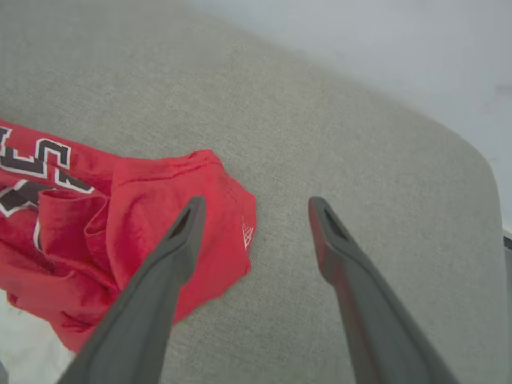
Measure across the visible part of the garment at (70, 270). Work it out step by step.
Real span ≈ 13.2 cm
Edges: (60, 338), (90, 147)
Apparent span = √((90 - 60)² + (338 - 147)²) = 193 px
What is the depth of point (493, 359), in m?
0.233
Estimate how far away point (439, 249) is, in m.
0.269
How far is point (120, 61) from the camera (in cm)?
28.3
